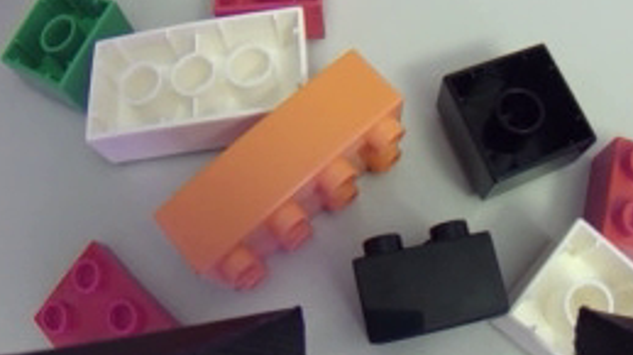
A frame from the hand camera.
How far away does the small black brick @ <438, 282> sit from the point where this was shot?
About 4.6 in.
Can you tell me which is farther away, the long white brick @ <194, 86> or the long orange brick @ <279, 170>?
The long white brick.
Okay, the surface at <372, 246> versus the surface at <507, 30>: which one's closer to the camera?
The surface at <372, 246>.
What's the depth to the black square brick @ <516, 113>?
About 5.6 in.
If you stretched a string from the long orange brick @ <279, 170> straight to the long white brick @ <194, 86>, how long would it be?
About 1.6 in.
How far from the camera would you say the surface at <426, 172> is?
About 6.1 in.
